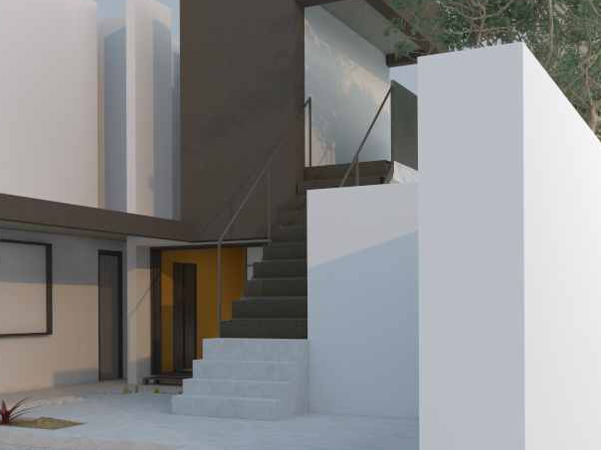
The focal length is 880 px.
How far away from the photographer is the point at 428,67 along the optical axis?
4283 millimetres

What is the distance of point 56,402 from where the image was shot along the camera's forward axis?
33.9ft

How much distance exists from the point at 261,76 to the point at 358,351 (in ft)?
15.1

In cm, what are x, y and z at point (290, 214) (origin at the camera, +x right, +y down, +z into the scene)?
(-13, -13, 1087)

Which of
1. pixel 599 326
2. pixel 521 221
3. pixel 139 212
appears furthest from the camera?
pixel 139 212

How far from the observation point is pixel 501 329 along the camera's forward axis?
4.02m

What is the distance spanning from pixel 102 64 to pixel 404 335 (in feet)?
26.6

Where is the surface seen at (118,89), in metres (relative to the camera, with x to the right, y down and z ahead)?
(-2.91, -2.16, 14.14)

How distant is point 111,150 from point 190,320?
9.88ft

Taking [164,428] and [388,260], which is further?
[388,260]

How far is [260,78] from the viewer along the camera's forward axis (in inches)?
463

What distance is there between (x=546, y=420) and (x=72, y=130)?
990 cm

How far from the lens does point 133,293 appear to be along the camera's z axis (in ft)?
41.8

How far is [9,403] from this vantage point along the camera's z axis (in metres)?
9.97

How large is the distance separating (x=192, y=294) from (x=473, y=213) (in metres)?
10.4

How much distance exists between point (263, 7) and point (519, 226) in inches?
332

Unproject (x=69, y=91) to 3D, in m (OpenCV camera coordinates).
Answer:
(-3.38, -1.95, 12.87)

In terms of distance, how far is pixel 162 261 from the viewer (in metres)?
13.4

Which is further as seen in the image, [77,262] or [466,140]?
[77,262]

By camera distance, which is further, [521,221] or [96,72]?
[96,72]

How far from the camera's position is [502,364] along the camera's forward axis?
4008 mm

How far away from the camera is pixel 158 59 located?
44.6 ft

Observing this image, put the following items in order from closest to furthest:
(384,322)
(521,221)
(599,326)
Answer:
(521,221)
(599,326)
(384,322)
